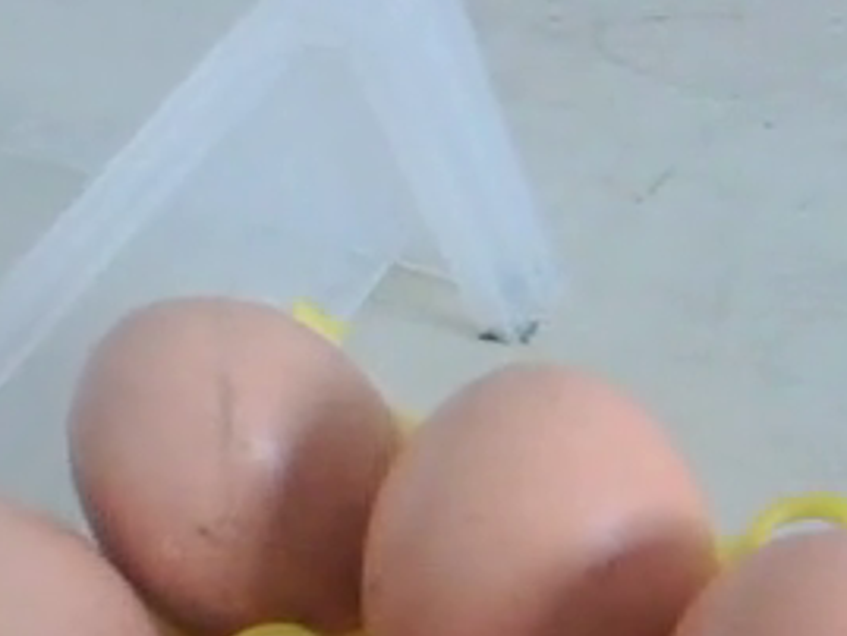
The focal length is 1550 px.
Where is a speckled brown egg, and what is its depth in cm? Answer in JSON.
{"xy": [234, 442], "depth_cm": 19.2}
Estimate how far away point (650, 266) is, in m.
0.282
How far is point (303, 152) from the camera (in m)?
0.249
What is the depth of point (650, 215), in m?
0.290
